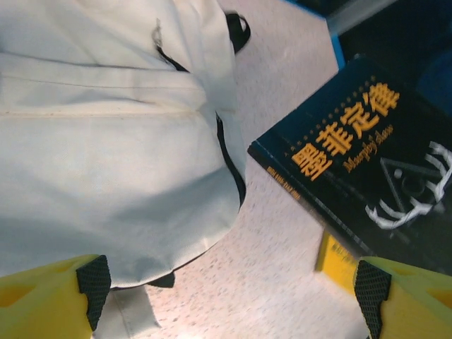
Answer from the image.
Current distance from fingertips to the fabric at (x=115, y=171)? 0.201 m
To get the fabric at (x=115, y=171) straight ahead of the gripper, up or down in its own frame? down
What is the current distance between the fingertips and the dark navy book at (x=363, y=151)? 0.186 m
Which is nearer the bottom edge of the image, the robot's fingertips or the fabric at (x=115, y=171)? the robot's fingertips
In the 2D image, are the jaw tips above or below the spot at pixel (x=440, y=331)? above
